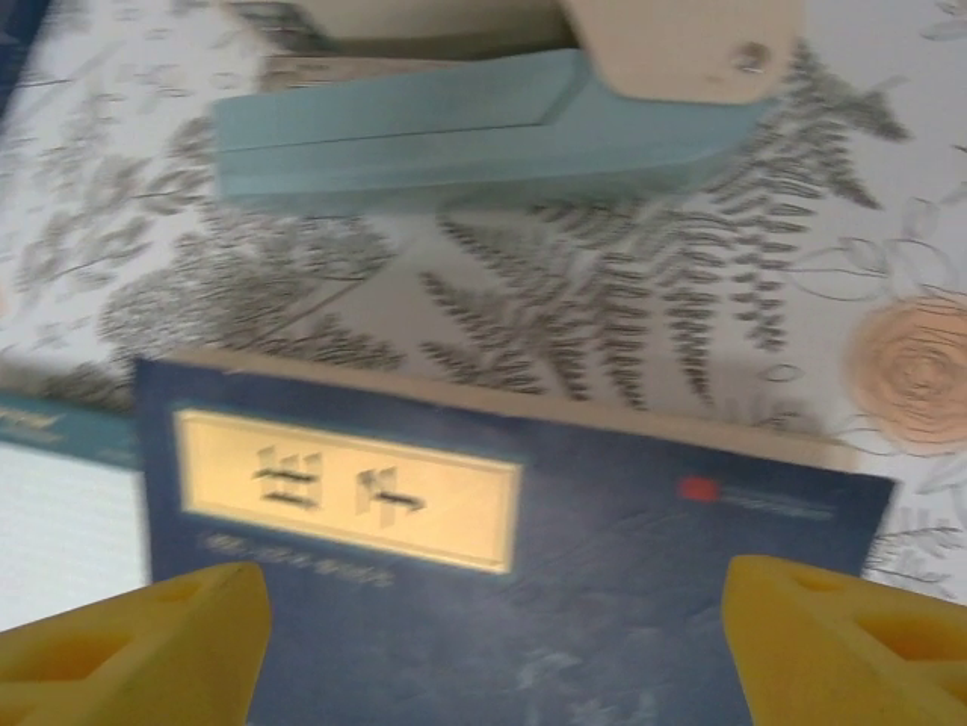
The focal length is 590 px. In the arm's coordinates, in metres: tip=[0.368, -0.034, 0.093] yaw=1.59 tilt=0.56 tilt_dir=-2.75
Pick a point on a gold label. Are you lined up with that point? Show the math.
Gold label: at (500, 561)
Going straight down, the gripper lands at: (538, 526)
Error right in the image: about -0.010 m
Error up in the image: about -0.010 m
Image right, in the arm's axes = (cos(yaw), sin(yaw)) = (cos(1.59), sin(1.59)) = (-0.019, 1.000)
Image up, in the arm's axes = (-sin(yaw), cos(yaw)) = (-1.000, -0.019)
Move = error right * image right + error up * image up = -0.010 * (-0.019, 1.000) + (-0.010) * (-1.000, -0.019) = (0.010, -0.010) m
Target = tip + move = (0.368, -0.034) + (0.010, -0.010) = (0.378, -0.044) m
Distance to move = sqrt(0.010^2 + (-0.010)^2) = 0.014 m
Lined up (within 0.02 m)? 0.014 < 0.02, so yes
